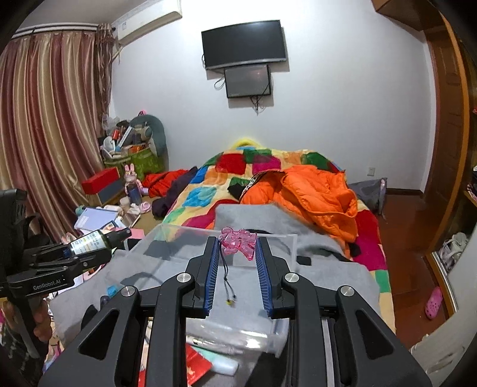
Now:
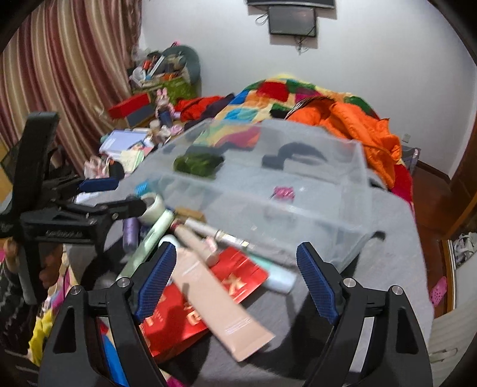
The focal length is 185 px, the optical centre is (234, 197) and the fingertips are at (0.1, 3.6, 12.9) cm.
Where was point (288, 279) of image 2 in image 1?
[232, 364]
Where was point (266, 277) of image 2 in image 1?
[212, 365]
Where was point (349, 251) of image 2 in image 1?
[280, 348]
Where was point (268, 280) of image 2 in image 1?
[215, 367]
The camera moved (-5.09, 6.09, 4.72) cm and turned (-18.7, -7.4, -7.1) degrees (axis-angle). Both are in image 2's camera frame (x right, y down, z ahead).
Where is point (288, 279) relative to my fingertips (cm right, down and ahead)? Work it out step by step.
Same point in image 1: (232, 364)
Lens distortion: too large to triangulate
Estimated depth ≈ 15.0 cm
Right of the camera ≈ 4.8 cm
Down from the camera ≈ 7.4 cm
From the fingertips = (right, down, depth) − fingertips = (4.8, 7.4, 15.0) − (0.1, 3.6, 12.9) = (4.7, 3.8, 2.1) cm
Between the fingers? no
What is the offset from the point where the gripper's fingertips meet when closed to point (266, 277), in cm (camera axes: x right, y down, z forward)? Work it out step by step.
Same point in image 1: (212, 365)
Lens distortion: too large to triangulate
Estimated depth ≈ 14.3 cm
Right of the camera ≈ 2.7 cm
Down from the camera ≈ 6.7 cm
From the fingertips = (right, down, depth) − fingertips = (2.7, 6.7, 14.3) − (0.1, 3.6, 12.9) = (2.6, 3.1, 1.4) cm
Between the fingers? no
